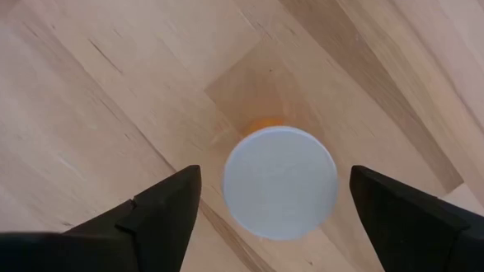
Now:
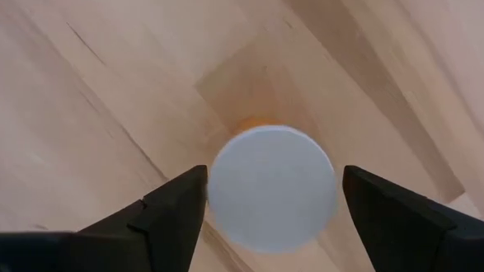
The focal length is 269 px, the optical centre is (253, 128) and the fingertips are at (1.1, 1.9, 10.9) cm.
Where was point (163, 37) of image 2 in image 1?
[174, 46]
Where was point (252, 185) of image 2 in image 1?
[263, 182]
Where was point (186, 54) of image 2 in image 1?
[196, 61]
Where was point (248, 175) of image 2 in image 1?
[259, 173]
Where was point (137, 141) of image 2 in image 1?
[154, 144]
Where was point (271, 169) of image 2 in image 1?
[279, 166]
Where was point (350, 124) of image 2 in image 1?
[352, 123]
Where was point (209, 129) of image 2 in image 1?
[219, 131]
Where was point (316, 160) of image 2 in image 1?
[319, 158]
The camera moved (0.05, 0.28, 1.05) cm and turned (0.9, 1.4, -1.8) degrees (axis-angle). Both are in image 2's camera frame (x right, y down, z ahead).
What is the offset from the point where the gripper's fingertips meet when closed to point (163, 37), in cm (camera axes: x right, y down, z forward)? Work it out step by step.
Match in image 1: (174, 46)
Lens distortion: small, but the parallax is too slight for a reliable depth
Depth ~ 14.5 cm
Right of the camera = (x - centre x) * depth / focal length = (163 - 253) * 14.5 / 269 = -4.9 cm
Down from the camera = (y - centre y) * depth / focal length = (37 - 128) * 14.5 / 269 = -4.9 cm
Offset = (right, down, depth) - fingertips = (-4.9, -4.9, 14.5) - (1.1, 1.9, 10.9) = (-6.0, -6.8, 3.6) cm
Between the fingers? no
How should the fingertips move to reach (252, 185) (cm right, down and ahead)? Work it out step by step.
Match in image 1: (263, 182)
Lens distortion: small
Without the rotation = (263, 182) rotated by (-0.9, -1.4, 1.8) degrees = (255, 187)
Parallax in x = 255 - 252 = 3 px, too small to triangulate
Depth ~ 9.0 cm
Right of the camera = (x - centre x) * depth / focal length = (252 - 253) * 9.0 / 269 = 0.0 cm
Down from the camera = (y - centre y) * depth / focal length = (185 - 128) * 9.0 / 269 = 1.9 cm
Offset = (right, down, depth) - fingertips = (0.0, 1.9, 9.0) - (1.1, 1.9, 10.9) = (-1.1, 0.0, -1.9) cm
Between the fingers? yes
